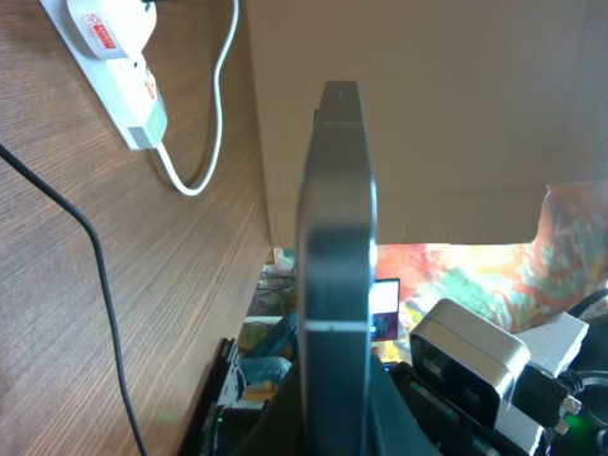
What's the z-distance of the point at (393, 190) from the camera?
It's roughly 90.9 cm from the lens.
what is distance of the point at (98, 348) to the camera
About 35.6 cm from the camera.
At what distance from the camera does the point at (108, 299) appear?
36.6 cm, roughly.
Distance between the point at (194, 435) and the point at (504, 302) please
270.6 cm
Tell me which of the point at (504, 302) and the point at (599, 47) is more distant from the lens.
The point at (504, 302) is deeper.
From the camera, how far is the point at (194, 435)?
About 54.0 cm.
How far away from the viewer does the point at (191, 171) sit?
About 54.3 cm.
